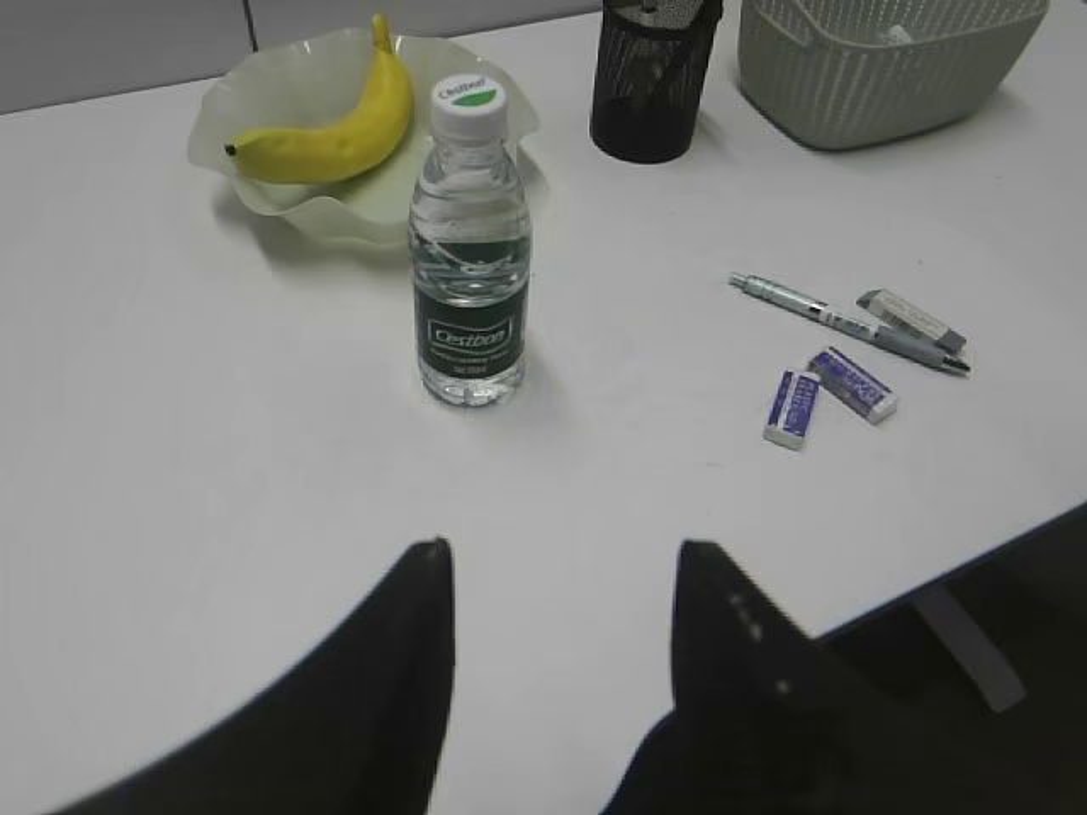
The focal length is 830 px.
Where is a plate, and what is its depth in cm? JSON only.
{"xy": [303, 84], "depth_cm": 58.6}
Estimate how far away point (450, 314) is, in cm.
39.9
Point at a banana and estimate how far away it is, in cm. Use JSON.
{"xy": [337, 151], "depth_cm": 53.1}
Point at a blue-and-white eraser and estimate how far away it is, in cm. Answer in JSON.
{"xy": [794, 403], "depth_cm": 45.1}
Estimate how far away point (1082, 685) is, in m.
1.07
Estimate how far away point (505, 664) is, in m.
0.36
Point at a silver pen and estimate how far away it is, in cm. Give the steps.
Location: (885, 338)
Opposite edges: (730, 278), (968, 369)
Apparent span = √((968 − 730)² + (369 − 278)²) = 255 px
Actual span ≈ 14.6 cm
Distance = focal length × actual span / apparent span = 830 × 14.6 / 255 = 47.5 cm
